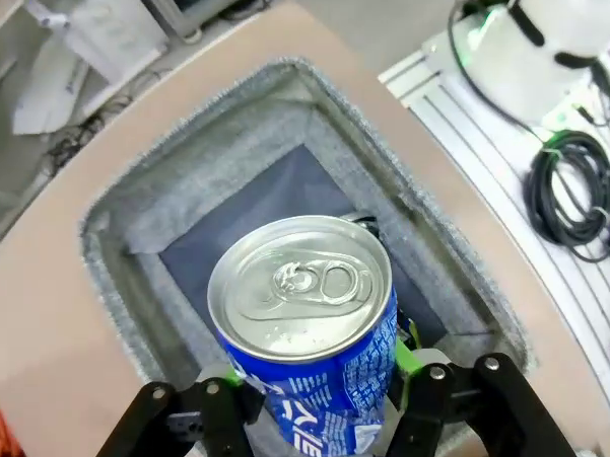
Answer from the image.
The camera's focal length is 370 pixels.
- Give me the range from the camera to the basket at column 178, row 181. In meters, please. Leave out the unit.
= 0.297
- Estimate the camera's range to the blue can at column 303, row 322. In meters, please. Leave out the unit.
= 0.097
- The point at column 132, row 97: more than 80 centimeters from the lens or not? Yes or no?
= yes
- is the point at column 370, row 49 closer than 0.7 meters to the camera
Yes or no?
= no
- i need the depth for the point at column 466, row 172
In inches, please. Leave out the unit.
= 17.1
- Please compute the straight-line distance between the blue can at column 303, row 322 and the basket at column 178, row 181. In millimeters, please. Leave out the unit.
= 236
